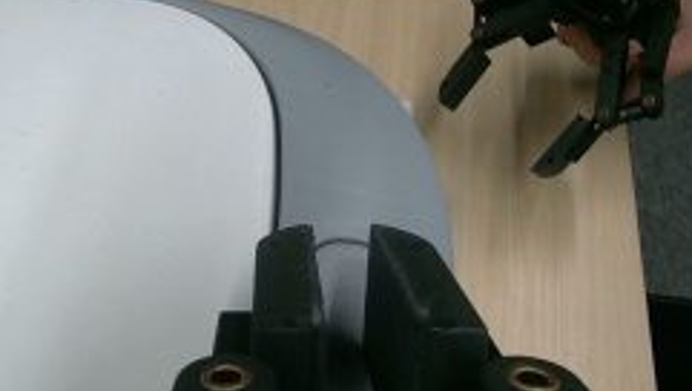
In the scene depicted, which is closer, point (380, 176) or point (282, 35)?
point (380, 176)

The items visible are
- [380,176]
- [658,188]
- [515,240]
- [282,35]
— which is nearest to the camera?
[380,176]

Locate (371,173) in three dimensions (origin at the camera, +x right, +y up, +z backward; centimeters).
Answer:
(0.5, 0.4, -13.6)

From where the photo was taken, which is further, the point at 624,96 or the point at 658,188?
the point at 658,188

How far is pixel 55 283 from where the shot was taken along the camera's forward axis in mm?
116

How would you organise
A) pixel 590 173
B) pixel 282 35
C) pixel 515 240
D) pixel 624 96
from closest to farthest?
pixel 282 35, pixel 624 96, pixel 515 240, pixel 590 173

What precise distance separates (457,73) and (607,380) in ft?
0.668

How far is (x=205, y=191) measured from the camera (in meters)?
0.129

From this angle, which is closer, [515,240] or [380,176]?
[380,176]

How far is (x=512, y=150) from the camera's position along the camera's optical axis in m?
0.448

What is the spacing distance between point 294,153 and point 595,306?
1.002 feet

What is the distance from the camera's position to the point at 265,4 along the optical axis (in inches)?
20.52

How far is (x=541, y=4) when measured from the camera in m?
0.383

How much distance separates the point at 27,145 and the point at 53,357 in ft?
0.167

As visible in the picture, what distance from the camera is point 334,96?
14.9 cm

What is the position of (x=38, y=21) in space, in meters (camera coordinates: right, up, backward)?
(-0.079, 0.045, -0.155)

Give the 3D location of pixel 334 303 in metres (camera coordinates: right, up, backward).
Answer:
(-0.002, -0.018, -0.101)

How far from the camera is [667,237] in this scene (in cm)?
112.8

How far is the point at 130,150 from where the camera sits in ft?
0.439

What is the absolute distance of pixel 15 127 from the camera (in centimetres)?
13.6

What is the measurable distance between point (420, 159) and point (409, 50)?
1.208 feet

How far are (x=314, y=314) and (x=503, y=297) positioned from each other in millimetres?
332

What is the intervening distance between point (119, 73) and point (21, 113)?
2.4 cm
